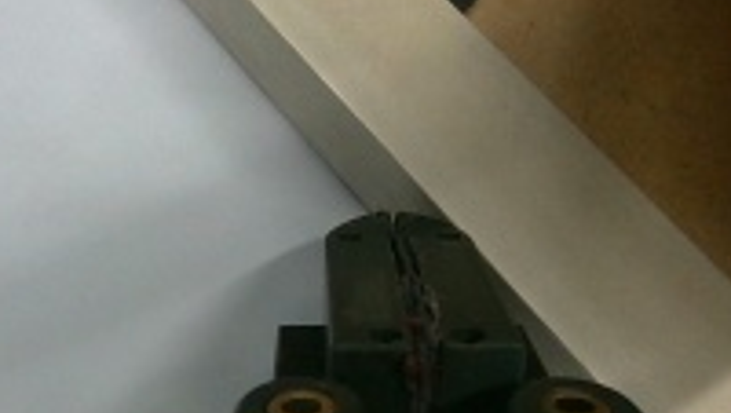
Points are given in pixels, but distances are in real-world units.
est. distance the spot at pixel (480, 228) to the spot at pixel (224, 38): 0.061m.
the spot at pixel (224, 38) depth value: 0.145m.
estimated 3D distance, the spot at pixel (290, 400) to the spot at pixel (275, 316): 0.047m.
the spot at pixel (480, 228) distance to camera: 0.116m.
the spot at pixel (290, 400) camera depth: 0.073m.
3D distance between the spot at pixel (297, 301) and the spot at pixel (414, 283): 0.033m.
extra camera distance the spot at pixel (188, 52) compared to the spot at pixel (275, 316): 0.024m.
